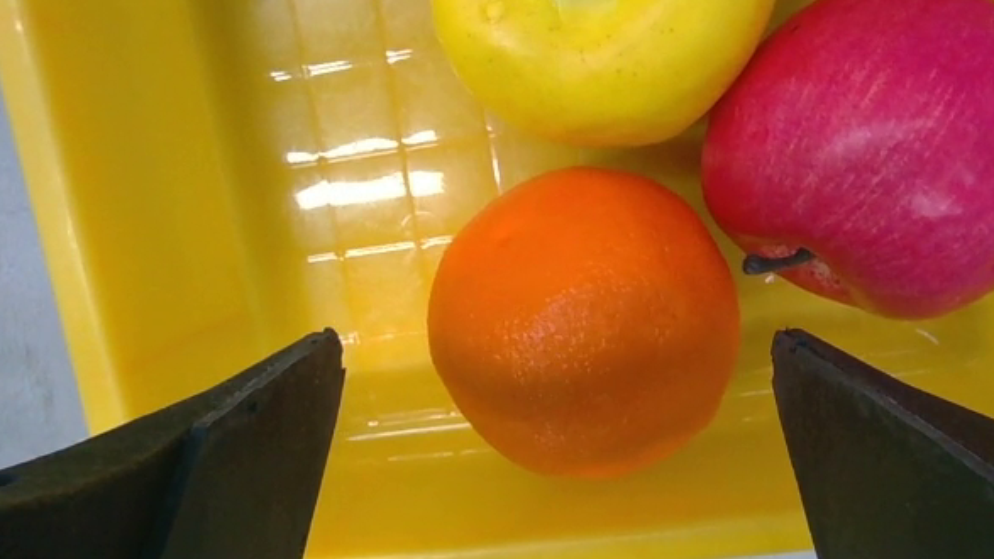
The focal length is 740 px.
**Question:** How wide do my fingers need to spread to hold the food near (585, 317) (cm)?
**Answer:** About 7.0 cm

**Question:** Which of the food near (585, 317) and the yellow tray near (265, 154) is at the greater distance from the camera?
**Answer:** The yellow tray

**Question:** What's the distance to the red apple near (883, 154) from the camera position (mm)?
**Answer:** About 137 mm

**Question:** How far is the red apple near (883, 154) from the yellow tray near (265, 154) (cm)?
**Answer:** About 17.4 cm

